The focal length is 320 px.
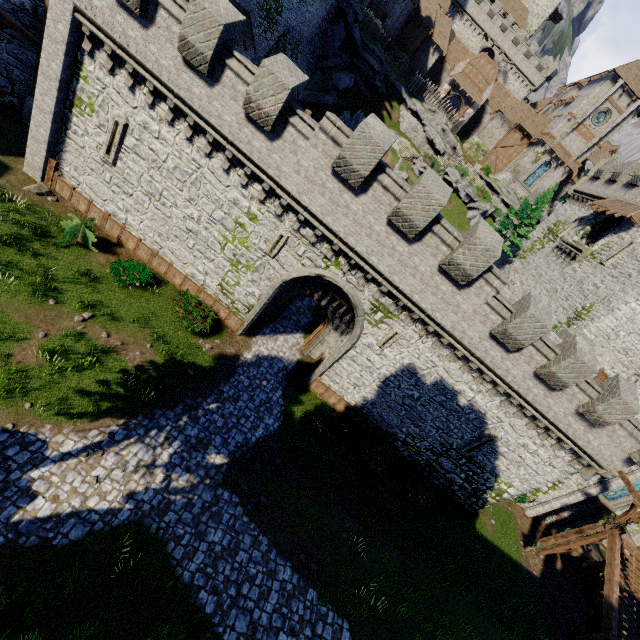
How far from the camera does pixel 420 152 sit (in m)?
44.8

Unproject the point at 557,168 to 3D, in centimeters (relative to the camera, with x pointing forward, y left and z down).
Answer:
(4397, -3263, -2082)

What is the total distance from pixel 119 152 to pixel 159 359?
392 inches

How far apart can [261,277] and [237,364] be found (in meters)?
4.80

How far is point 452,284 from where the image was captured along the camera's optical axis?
13977 millimetres

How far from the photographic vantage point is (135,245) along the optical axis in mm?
17125

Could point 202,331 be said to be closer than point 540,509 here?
Yes

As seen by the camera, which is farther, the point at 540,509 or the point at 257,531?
the point at 540,509

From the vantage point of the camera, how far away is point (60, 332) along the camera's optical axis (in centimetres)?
1252

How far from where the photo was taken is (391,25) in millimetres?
40750

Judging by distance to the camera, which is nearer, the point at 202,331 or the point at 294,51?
the point at 202,331

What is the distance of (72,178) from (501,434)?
26552 millimetres

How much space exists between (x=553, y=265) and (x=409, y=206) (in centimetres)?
2436

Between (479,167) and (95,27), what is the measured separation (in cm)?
4966

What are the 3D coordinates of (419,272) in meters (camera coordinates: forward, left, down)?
(14.05, -4.37, -2.09)

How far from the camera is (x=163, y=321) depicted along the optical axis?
1588 cm

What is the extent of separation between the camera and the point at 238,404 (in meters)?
15.5

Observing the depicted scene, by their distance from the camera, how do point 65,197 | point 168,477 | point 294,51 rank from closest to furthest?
point 168,477 < point 65,197 < point 294,51

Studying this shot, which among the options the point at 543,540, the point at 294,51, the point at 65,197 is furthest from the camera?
the point at 294,51

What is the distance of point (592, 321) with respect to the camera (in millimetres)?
21688

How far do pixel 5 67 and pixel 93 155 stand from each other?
28.1 ft

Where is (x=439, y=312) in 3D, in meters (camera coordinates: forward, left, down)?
(14.73, -5.50, -0.35)

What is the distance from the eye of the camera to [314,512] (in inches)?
543
